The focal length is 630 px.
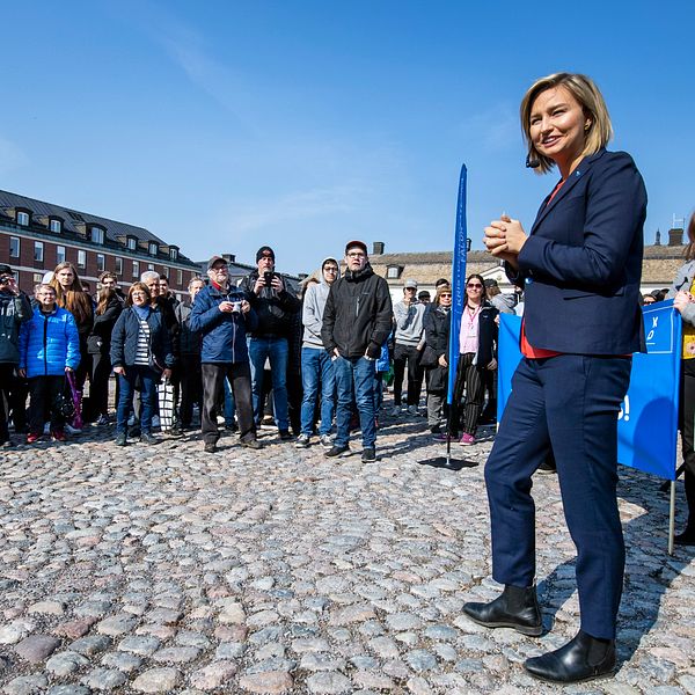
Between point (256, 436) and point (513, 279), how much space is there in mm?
5434

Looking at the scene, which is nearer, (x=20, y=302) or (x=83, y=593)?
(x=83, y=593)

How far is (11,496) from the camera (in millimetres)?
4965

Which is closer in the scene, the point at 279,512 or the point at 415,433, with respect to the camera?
the point at 279,512

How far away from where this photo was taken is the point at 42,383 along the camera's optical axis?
302 inches

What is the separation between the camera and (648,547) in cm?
400

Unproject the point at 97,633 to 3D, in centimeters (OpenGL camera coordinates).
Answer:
(-104, -119, -263)

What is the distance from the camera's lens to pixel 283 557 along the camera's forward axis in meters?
3.62

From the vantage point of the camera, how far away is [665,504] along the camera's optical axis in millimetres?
5168

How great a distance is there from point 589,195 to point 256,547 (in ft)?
8.91

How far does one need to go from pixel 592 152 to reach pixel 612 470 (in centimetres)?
119

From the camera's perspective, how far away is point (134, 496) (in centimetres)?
501

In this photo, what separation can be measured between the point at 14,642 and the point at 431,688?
1666mm

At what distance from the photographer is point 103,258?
71812 mm

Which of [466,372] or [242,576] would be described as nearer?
[242,576]

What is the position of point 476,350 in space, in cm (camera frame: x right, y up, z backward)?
(169, -4, -828)

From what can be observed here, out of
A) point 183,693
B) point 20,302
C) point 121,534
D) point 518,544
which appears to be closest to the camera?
point 183,693

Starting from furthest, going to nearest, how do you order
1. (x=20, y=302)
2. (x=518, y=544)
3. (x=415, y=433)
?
(x=415, y=433) > (x=20, y=302) > (x=518, y=544)

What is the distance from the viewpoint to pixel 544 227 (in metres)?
2.39

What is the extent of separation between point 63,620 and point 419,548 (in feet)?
6.59

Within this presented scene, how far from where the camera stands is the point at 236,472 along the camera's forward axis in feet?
19.9

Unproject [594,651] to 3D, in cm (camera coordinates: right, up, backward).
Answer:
(90, -110, -229)

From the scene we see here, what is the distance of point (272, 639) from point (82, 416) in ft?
24.6
